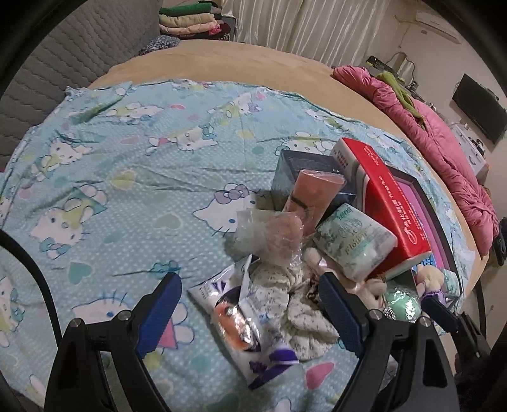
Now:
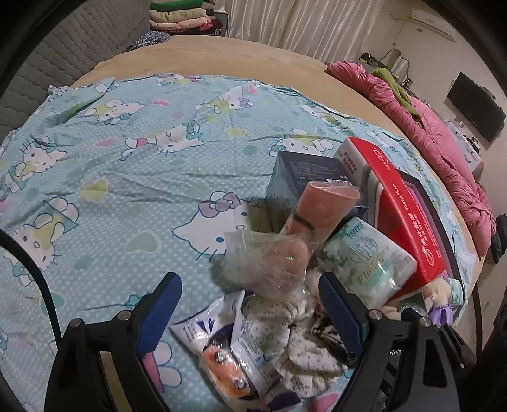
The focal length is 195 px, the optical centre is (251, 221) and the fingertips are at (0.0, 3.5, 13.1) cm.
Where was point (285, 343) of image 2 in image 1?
[285, 306]
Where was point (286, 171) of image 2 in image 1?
[287, 166]
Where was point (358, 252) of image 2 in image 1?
[346, 229]
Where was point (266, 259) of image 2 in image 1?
[268, 229]
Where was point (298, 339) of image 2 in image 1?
[296, 303]
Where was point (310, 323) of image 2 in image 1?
[306, 289]
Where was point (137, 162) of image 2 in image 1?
[161, 157]
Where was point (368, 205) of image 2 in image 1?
[357, 194]
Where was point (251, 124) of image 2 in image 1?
[259, 127]
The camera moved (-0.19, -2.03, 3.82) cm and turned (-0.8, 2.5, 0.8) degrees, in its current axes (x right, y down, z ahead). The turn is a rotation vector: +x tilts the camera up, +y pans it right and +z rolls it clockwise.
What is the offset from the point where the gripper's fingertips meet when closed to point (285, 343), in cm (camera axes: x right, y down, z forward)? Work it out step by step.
Same point in image 1: (285, 306)
Lens distortion: too large to triangulate
Depth ≈ 13.2 cm
Right of the camera ≈ 2.7 cm
Down from the camera ≈ 9.7 cm
From the fingertips = (right, down, depth) - fingertips = (2.7, 9.7, 13.2) - (0.0, 3.5, 13.1) = (2.7, 6.2, 0.1) cm
If I closed now, would that point be between the fingertips? no
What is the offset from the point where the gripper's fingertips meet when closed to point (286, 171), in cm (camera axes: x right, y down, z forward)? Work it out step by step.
Same point in image 1: (287, 166)
Lens distortion: small
With the camera's turn undone = (287, 166) rotated by (0.8, -2.5, -0.8) degrees = (278, 163)
Parallax in x = 278 - 286 = -8 px, too small to triangulate
Depth ≈ 16.8 cm
Right of the camera = (x - centre x) × depth / focal length = (286 - 251) × 16.8 / 195 = 3.0 cm
Down from the camera = (y - centre y) × depth / focal length = (171 - 221) × 16.8 / 195 = -4.3 cm
From the fingertips = (right, down, depth) - fingertips = (3.0, -4.3, 16.8) - (0.0, 3.5, 13.1) = (3.0, -7.8, 3.7) cm
If I closed now, would that point be between the fingertips? no
